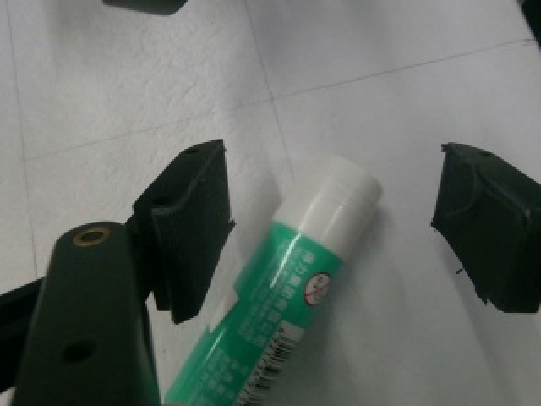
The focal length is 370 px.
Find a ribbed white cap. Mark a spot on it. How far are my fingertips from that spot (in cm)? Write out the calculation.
Where the fingertips would meet: pixel (325, 187), depth: about 10.8 cm
Ribbed white cap: pixel (328, 207), depth: about 10.4 cm
Ahead = object depth - fingertip depth = 10.4 - 10.8 = -0.4 cm
Right of the fingertips: about 0.1 cm
Down from the fingertips: about 0.6 cm
Distance = sqrt(ahead^2 + right^2 + down^2) = sqrt((-0.4)^2 + 0.1^2 + 0.6^2) = 0.7 cm
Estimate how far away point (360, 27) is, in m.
0.148
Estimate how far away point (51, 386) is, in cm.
4.7
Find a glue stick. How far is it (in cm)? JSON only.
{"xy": [251, 337], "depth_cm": 9.5}
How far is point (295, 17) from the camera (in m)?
0.149
